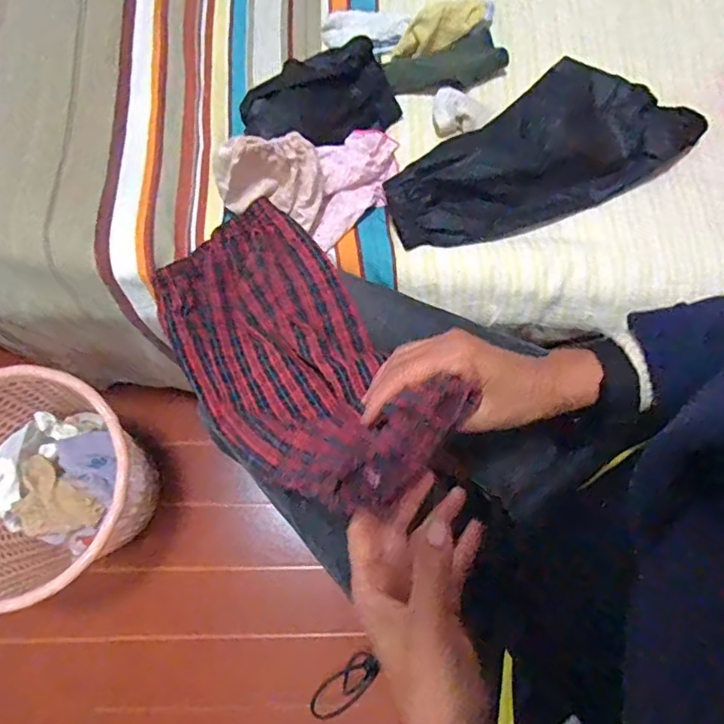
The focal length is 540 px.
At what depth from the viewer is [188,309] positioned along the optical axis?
520 millimetres

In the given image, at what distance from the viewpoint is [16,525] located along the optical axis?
75.9 centimetres

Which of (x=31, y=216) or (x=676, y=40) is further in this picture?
(x=676, y=40)

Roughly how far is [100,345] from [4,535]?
31.1cm

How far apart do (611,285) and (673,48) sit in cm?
32.1

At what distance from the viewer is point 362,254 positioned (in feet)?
1.81

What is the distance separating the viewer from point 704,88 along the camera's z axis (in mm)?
650

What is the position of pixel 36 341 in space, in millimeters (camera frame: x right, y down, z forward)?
(-393, -25, 656)

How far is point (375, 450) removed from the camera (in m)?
0.32

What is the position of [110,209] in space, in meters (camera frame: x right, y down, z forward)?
(-0.261, -0.157, 0.562)

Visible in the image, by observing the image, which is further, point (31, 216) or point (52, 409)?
point (52, 409)

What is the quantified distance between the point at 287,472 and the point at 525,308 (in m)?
0.33

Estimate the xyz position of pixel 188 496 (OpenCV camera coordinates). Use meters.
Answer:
(-0.276, 0.215, 0.866)

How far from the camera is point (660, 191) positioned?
58.7 cm

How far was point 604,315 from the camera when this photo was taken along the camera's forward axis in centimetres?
57.7

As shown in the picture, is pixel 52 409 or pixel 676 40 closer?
pixel 676 40

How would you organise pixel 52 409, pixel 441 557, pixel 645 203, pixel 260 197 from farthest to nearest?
1. pixel 52 409
2. pixel 645 203
3. pixel 260 197
4. pixel 441 557

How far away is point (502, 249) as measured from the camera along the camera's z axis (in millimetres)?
562

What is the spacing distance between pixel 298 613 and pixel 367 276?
0.60 meters

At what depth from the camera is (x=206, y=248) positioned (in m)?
0.53

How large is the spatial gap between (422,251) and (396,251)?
0.088 ft

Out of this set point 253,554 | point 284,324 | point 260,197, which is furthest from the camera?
point 253,554

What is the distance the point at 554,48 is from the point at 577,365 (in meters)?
0.46
